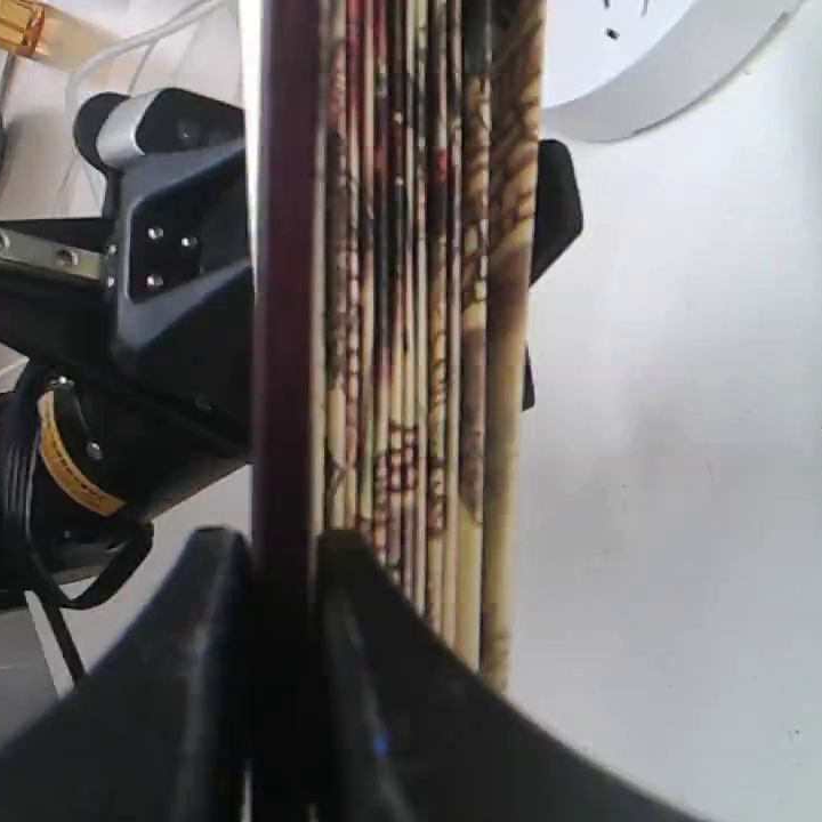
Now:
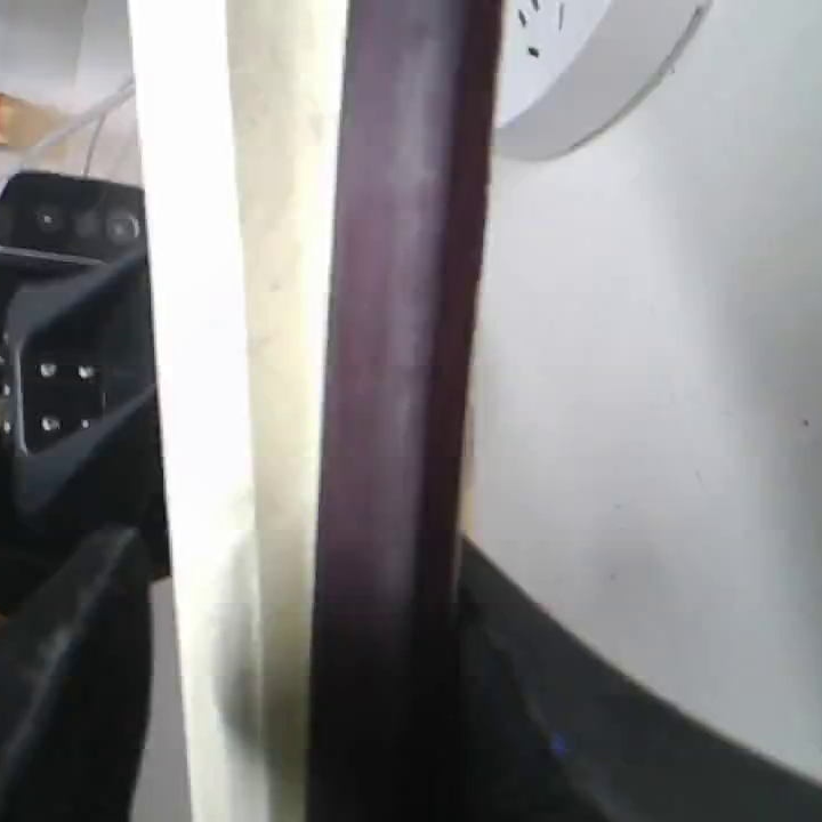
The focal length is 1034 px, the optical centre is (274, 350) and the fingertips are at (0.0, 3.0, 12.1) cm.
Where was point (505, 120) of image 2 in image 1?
[575, 93]
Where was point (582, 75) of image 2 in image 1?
[661, 63]
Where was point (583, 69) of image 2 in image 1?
[663, 56]
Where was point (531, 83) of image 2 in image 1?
[610, 66]
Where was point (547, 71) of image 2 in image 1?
[627, 54]
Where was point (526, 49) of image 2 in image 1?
[605, 30]
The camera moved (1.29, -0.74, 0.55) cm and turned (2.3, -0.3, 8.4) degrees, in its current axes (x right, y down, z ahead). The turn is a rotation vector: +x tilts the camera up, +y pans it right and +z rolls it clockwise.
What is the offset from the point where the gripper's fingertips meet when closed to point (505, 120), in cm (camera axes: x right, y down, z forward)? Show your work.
Same point in image 1: (575, 93)
Lens distortion: small
With the camera's turn undone = (575, 93) rotated by (-2.3, 0.3, -8.4) degrees = (540, 95)
Shift in x = 540 - 505 = 35 px
Pixels from centre = 540 - 274 = 266 px
Depth = (focal length * move right - pixels from centre * move ahead) / shift = (1034 * 1.29 - 266 * 0.55) / 35 = (1333.86 - 146.3) / 35 = 1187.56 / 35 = 33.9 cm
Right of the camera = (x - centre x) * depth / focal length = (505 - 274) * 33.9 / 1034 = 7.6 cm
Down from the camera = (y - centre y) * depth / focal length = (120 - 350) * 33.9 / 1034 = -7.5 cm
From the fingertips = (right, down, depth) - fingertips = (7.6, -7.5, 33.9) - (0.0, 3.0, 12.1) = (7.6, -10.5, 21.8) cm
Between the fingers? no
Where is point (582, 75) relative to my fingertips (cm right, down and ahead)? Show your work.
Same point in image 1: (661, 63)
Lens distortion: small
With the camera's turn undone = (661, 63) rotated by (-2.3, 0.3, -8.4) degrees = (620, 54)
Shift in x = 620 - 582 = 38 px
Pixels from centre = 620 - 274 = 346 px
Depth = (focal length * move right - pixels from centre * move ahead) / shift = (1034 * 1.29 - 346 * 0.55) / 38 = (1333.86 - 190.3) / 38 = 1143.56 / 38 = 30.1 cm
Right of the camera = (x - centre x) * depth / focal length = (582 - 274) * 30.1 / 1034 = 9.0 cm
Down from the camera = (y - centre y) * depth / focal length = (75 - 350) * 30.1 / 1034 = -8.0 cm
From the fingertips = (right, down, depth) - fingertips = (9.0, -8.0, 30.1) - (0.0, 3.0, 12.1) = (9.0, -11.0, 18.0) cm
Between the fingers? no
